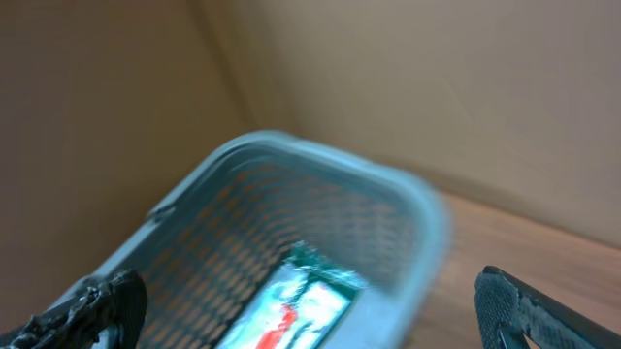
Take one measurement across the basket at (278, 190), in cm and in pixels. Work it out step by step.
True size ≈ 33.8 cm
Opposite edges: (129, 239), (446, 240)
Size in the image = sqrt((446 - 129)^2 + (240 - 239)^2) = 317 px
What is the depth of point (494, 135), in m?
0.470
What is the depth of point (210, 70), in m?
0.575
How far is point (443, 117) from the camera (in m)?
0.502
